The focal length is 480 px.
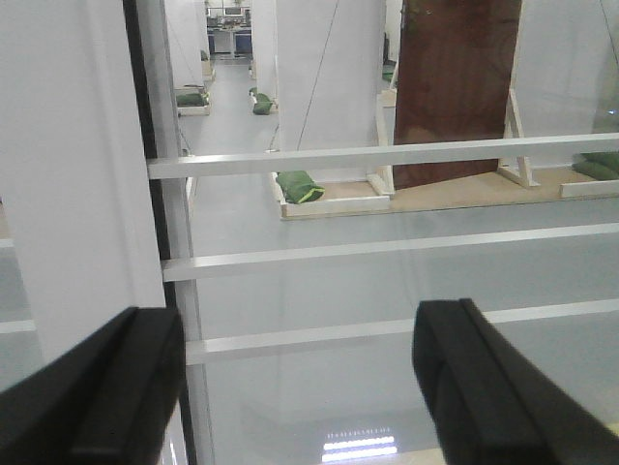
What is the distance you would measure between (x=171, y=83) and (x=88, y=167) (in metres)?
0.07

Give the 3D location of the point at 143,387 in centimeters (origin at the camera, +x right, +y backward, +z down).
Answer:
(-2.9, -8.7, 3.2)

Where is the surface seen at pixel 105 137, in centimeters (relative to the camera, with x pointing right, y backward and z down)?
(-11.5, -27.8, -4.5)

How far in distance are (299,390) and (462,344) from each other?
0.34 metres

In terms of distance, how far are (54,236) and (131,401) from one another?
22.5 centimetres

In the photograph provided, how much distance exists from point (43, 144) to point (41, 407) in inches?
9.50

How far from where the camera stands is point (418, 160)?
1.032 ft

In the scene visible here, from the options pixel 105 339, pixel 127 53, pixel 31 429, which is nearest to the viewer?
pixel 31 429

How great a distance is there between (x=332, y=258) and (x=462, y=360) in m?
0.25

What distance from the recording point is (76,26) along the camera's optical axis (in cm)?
24.1

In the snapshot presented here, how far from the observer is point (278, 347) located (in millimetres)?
385

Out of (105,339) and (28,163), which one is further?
(28,163)

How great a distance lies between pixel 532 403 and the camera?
0.08 m

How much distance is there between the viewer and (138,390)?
86mm

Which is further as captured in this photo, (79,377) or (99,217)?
(99,217)

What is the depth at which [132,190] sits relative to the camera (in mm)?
291

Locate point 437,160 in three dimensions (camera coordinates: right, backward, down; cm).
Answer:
(9.0, -31.6, -3.5)

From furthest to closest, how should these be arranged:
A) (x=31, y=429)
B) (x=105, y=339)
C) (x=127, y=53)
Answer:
(x=127, y=53) > (x=105, y=339) > (x=31, y=429)

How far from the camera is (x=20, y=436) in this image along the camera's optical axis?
6.5 centimetres

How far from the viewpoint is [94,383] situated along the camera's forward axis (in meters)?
0.09

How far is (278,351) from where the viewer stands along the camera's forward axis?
387 mm

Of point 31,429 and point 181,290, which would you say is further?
point 181,290

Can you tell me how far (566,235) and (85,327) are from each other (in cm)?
34.0
